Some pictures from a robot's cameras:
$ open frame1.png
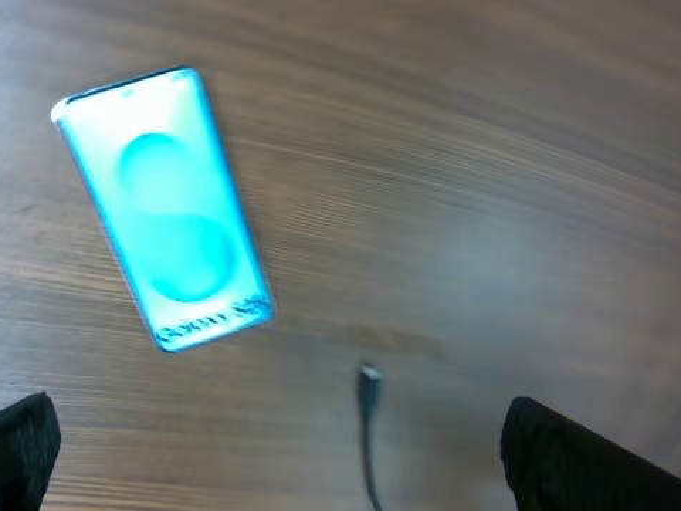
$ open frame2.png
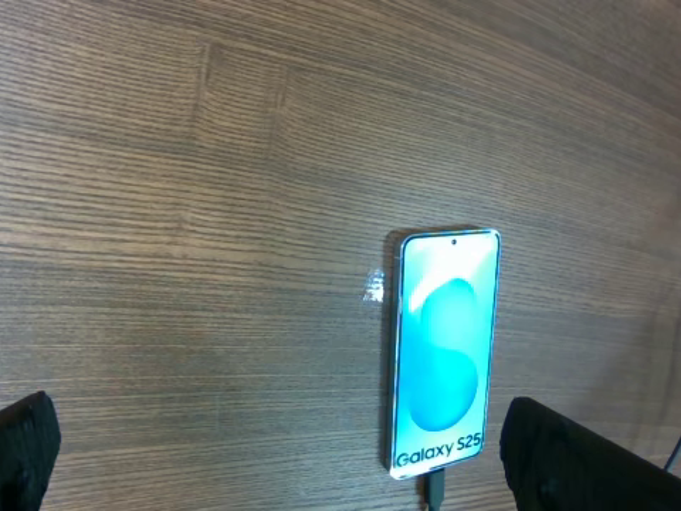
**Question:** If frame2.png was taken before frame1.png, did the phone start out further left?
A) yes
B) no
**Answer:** B) no

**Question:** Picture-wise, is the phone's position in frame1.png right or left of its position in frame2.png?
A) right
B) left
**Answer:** B) left

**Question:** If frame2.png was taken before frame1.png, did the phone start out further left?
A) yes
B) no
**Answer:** B) no

